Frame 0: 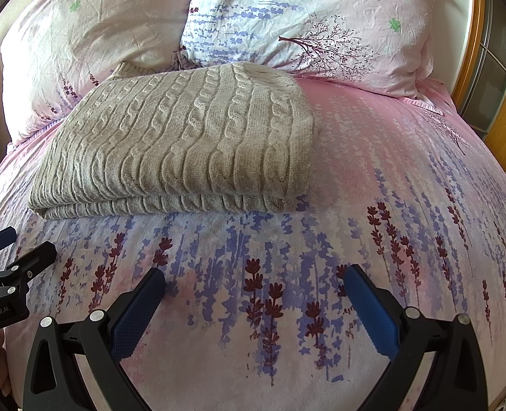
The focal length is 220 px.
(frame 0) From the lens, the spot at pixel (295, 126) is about 11 centimeters away.
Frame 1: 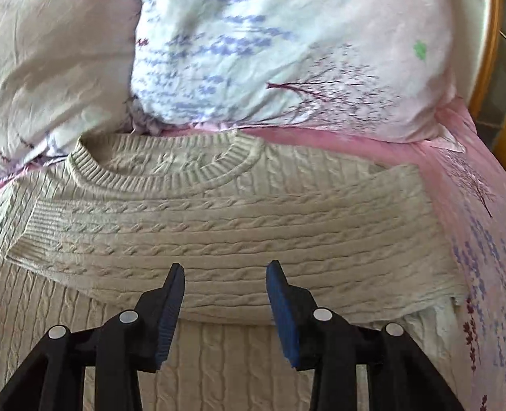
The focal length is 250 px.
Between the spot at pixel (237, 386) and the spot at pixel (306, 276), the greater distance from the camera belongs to the spot at pixel (306, 276).
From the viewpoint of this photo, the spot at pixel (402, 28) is 17 centimeters away.
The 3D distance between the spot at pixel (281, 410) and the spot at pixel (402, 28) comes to 33 centimeters.
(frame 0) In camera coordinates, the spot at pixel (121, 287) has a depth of 11 centimeters.
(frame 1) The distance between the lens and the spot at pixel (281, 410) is 10 centimeters.
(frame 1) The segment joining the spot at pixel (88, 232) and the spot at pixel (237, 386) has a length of 17 centimeters.
